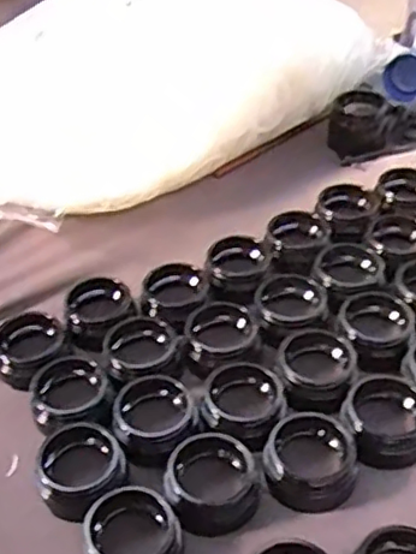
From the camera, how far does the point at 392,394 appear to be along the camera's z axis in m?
0.552

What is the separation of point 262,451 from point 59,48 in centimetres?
53.8

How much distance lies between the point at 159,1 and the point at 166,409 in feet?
1.570

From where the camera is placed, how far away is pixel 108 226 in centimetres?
75.8

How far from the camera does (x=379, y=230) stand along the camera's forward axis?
695mm

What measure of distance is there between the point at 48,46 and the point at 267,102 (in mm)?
263

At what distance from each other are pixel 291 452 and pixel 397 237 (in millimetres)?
270

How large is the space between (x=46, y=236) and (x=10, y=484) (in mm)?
300

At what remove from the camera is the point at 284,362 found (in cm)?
57.8

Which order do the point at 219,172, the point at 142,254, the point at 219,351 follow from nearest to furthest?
the point at 219,351 < the point at 142,254 < the point at 219,172

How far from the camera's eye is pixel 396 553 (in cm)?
44.6

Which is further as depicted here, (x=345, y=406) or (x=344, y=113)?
(x=344, y=113)

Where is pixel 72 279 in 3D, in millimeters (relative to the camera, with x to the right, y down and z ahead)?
(-133, 3, 695)

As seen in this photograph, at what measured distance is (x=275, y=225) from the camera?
2.336ft

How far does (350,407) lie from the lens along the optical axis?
1.769 feet

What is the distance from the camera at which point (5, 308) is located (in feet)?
2.174

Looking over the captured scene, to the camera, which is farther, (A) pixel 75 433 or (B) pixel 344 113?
(B) pixel 344 113

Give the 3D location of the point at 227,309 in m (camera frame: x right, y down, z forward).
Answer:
(0.016, 0.028, 0.597)

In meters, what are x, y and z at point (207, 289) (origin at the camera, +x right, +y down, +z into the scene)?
(-0.001, 0.011, 0.644)

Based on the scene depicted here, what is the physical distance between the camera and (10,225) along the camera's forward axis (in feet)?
2.523

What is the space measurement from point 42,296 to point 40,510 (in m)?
0.230

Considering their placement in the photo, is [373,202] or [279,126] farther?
[279,126]

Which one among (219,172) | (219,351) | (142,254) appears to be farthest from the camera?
(219,172)
